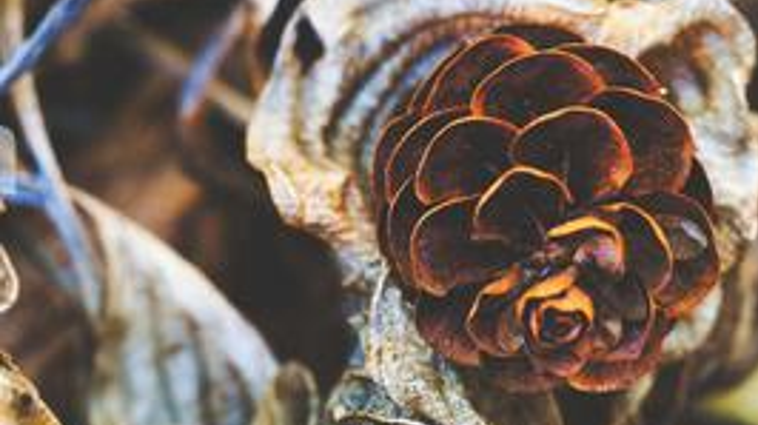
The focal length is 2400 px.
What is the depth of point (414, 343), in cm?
34.4
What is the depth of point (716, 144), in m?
0.360
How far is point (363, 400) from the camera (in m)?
0.351
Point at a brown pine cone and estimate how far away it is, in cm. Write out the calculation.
Position in the image: (545, 212)
Edge pixels: (465, 44), (628, 386)
Size in the image = sqrt((628 - 465)^2 + (386 - 44)^2) = 379 px
True size ≈ 5.3 cm
Distance from the camera = focal length * true size / size in the image = 2400 * 5.3 / 379 = 33.6 cm
